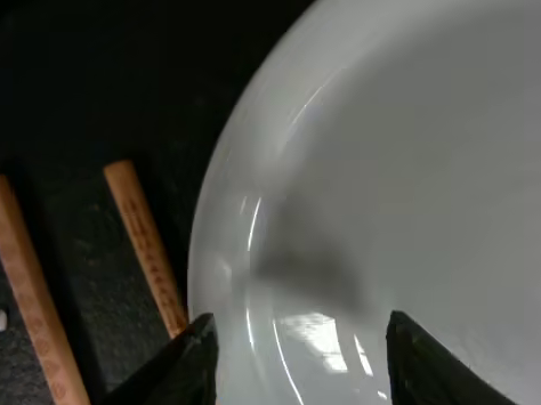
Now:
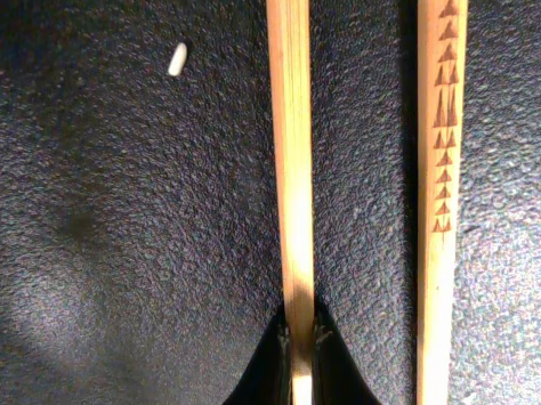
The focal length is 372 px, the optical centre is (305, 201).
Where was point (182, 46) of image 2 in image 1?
[2, 313]
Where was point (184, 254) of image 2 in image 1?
out of view
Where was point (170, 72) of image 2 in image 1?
out of view
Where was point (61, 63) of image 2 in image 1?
out of view
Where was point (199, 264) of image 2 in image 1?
out of view
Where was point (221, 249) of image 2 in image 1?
out of view
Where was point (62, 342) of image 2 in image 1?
out of view
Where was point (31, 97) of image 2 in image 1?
out of view
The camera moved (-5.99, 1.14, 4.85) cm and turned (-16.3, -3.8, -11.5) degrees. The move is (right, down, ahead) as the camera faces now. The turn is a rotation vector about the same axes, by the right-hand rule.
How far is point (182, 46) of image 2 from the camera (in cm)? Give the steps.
Same point in image 1: (2, 313)
Lens distortion: small
Corrected for the turn = (2, 313) rotated by (16.3, 3.8, 11.5) degrees = (42, 147)
Shift in x = 42 − 182 = -140 px
Pixels from centre = 42 − 305 = -263 px
Depth = (focal length × move right − pixels from centre × move ahead) ÷ shift = (372 × (-5.99) − (-263) × 4.85) ÷ (-140) = (-2228.28 − (-1275.55)) ÷ (-140) = -952.73 ÷ (-140) = 6.8 cm
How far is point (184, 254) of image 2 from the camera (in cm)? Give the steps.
Same point in image 1: out of view, so can't triangulate
Depth by eye ≈ 8.7 cm
